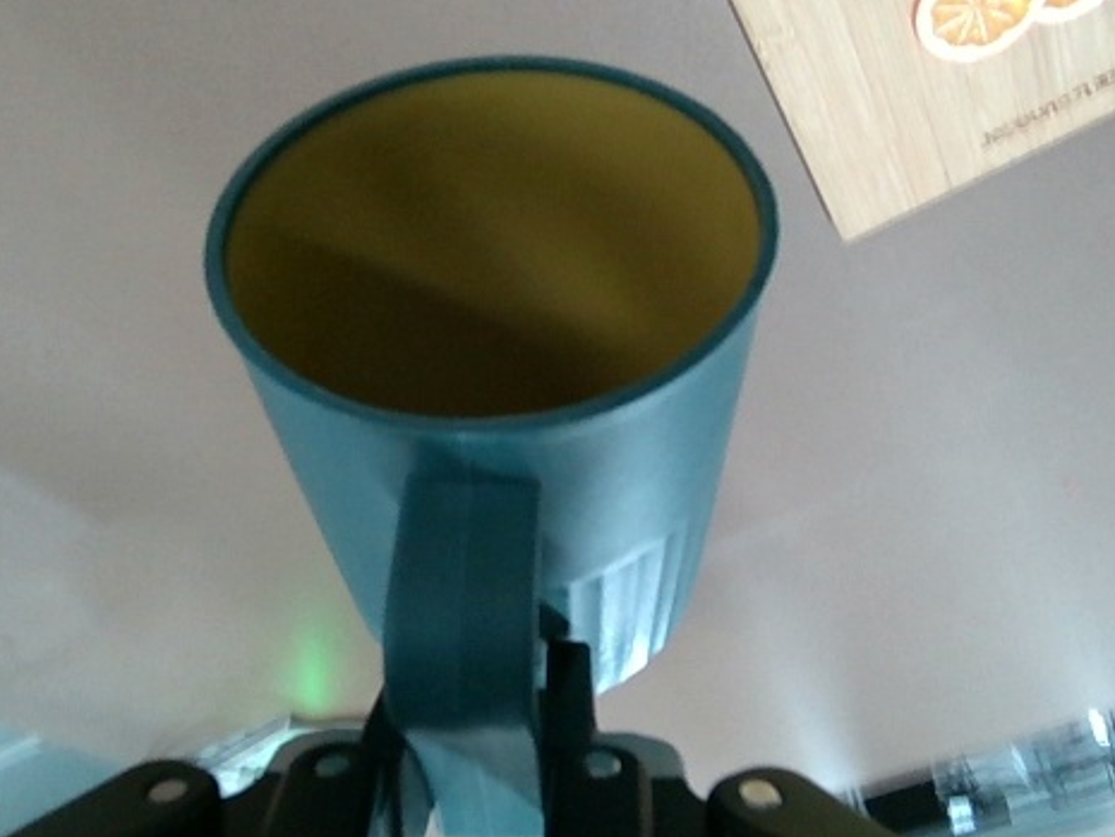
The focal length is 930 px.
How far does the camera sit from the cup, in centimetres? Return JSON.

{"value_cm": 16.9}

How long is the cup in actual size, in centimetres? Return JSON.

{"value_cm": 10.6}

